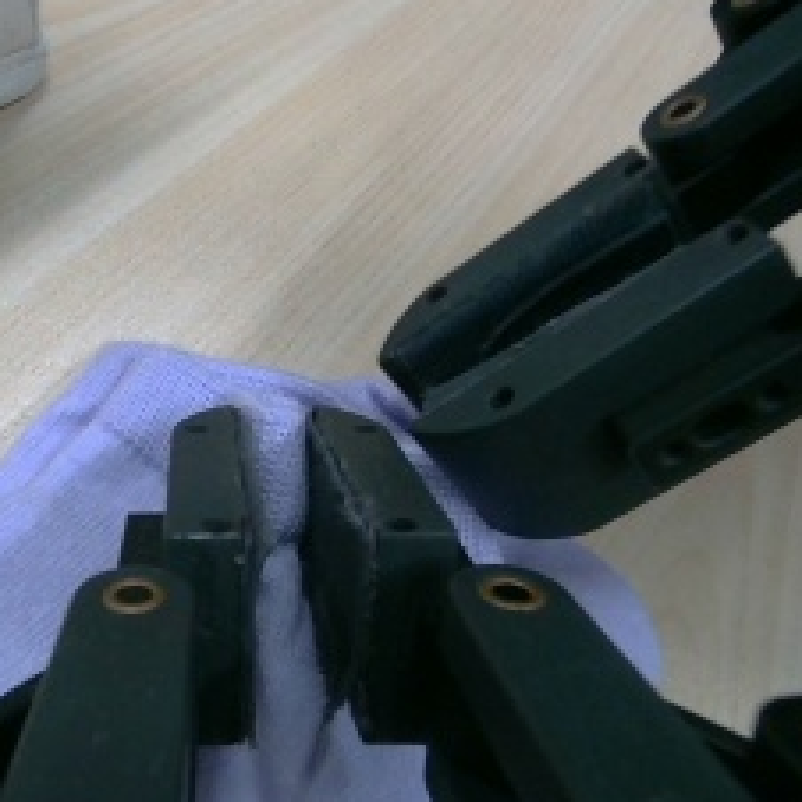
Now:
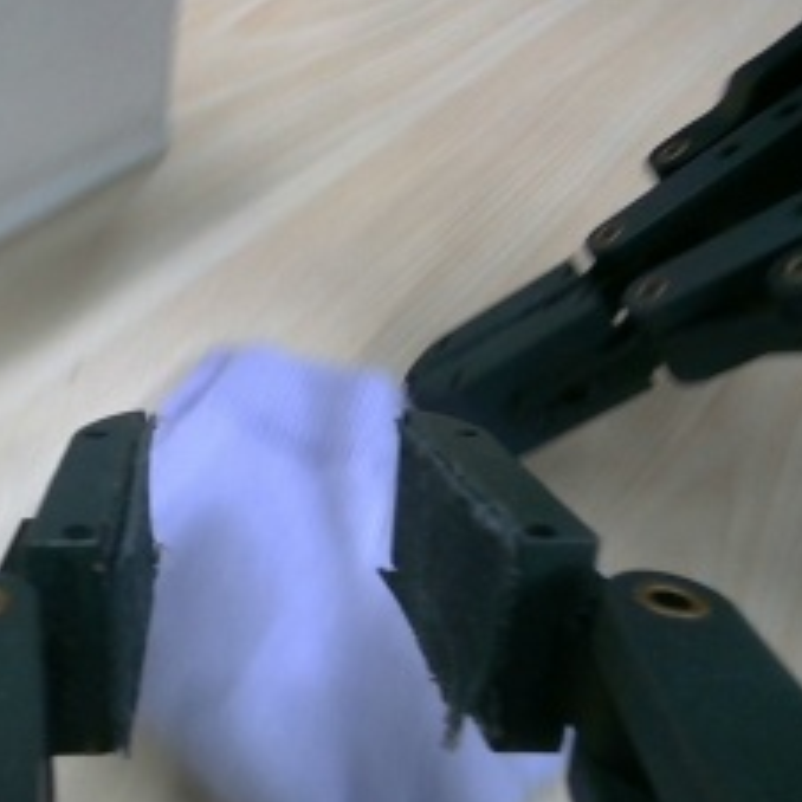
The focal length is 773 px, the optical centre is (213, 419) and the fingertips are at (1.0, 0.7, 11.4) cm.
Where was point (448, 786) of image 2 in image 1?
out of view
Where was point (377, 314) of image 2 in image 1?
[318, 283]
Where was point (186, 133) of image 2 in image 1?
[74, 58]
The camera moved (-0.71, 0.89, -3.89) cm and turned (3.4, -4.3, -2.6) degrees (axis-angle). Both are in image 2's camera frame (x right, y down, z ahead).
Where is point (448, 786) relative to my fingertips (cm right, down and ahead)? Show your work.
Same point in image 1: out of view, so can't triangulate
Depth ≈ 11.0 cm
Right of the camera = (x - centre x) * depth / focal length = (448 - 213) * 11.0 / 773 = 3.3 cm
Down from the camera = (y - centre y) * depth / focal length = (786 - 419) * 11.0 / 773 = 5.2 cm
From the fingertips = (right, down, depth) - fingertips = (3.3, 5.2, 11.0) - (1.0, 0.7, 11.4) = (2.3, 4.5, -0.4) cm
Between the fingers? no
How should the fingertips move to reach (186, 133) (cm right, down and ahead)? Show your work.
Same point in image 1: (74, 58)
Lens distortion: small
With the camera's turn undone = (74, 58) rotated by (-3.4, 4.3, 2.6) degrees = (151, 111)
Disparity in x = 151 - 186 = -35 px
Pixels from centre = 151 - 213 = -62 px
Depth = (focal length * move right - pixels from centre * move ahead) / disparity = (773 * (-0.71) - (-62) * (-3.89)) / (-35) = (-548.83 - 241.18) / (-35) = -790.01 / (-35) = 22.6 cm
Right of the camera = (x - centre x) * depth / focal length = (186 - 213) * 22.6 / 773 = -0.8 cm
Down from the camera = (y - centre y) * depth / focal length = (133 - 419) * 22.6 / 773 = -8.4 cm
From the fingertips = (right, down, depth) - fingertips = (-0.8, -8.4, 22.6) - (1.0, 0.7, 11.4) = (-1.8, -9.1, 11.2) cm
Between the fingers? no
